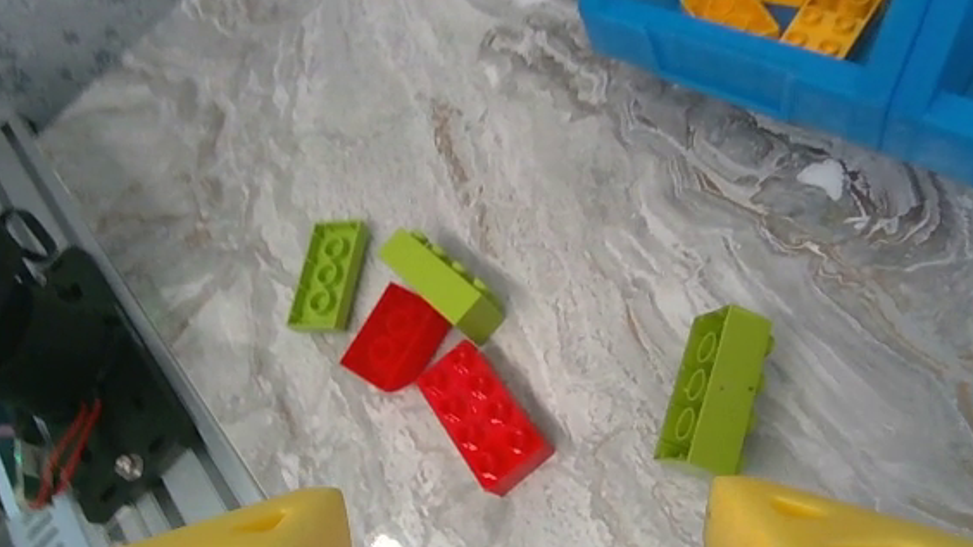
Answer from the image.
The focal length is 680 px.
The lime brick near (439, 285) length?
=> ~69 mm
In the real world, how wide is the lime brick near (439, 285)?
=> ~23 mm
